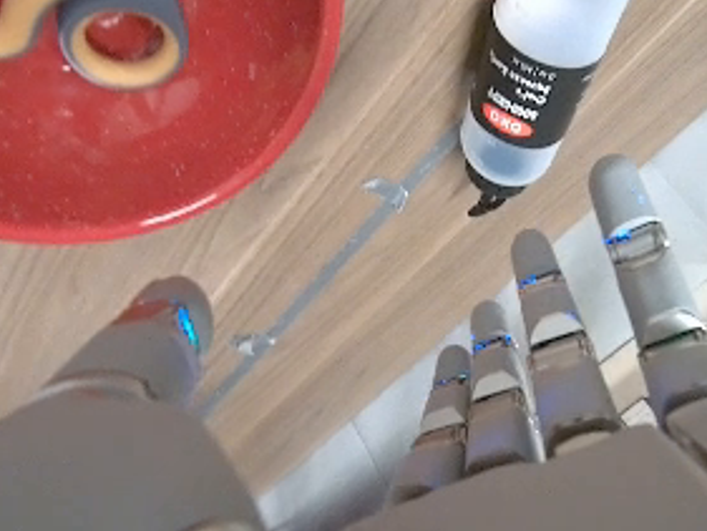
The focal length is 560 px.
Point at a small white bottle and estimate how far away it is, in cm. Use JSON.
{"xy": [547, 16], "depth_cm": 25.5}
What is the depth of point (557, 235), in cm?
60.1
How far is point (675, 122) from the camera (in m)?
0.52
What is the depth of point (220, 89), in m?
0.22
